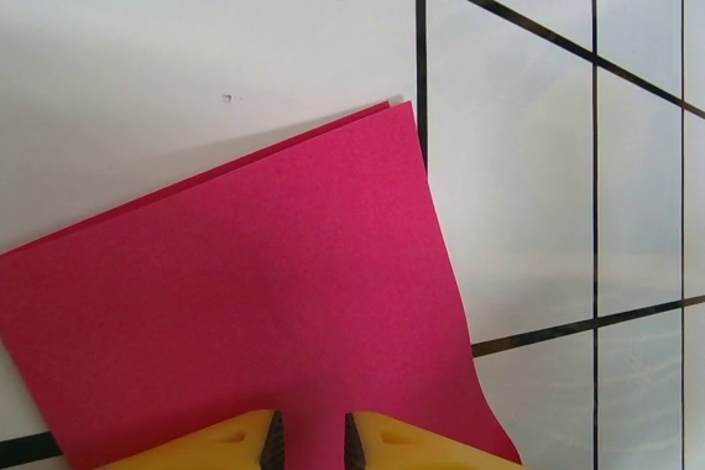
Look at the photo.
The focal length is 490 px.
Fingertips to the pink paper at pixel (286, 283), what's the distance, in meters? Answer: 0.029
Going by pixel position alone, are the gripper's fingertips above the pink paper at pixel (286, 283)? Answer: no
